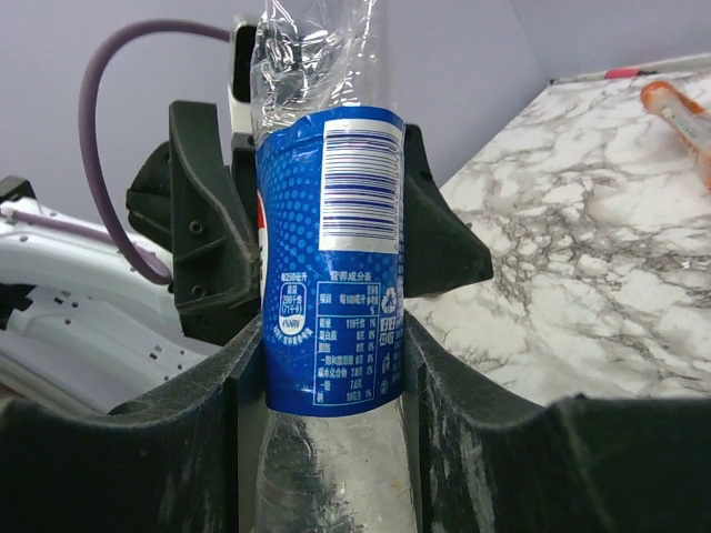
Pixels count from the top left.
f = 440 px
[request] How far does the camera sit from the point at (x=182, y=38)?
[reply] 24.9 inches
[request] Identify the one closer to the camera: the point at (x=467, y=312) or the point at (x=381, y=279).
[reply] the point at (x=381, y=279)
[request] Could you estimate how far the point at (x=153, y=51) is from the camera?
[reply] 24.6 inches
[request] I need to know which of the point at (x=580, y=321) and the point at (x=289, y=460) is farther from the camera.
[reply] the point at (x=580, y=321)
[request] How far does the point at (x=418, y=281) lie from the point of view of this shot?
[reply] 8.4 inches
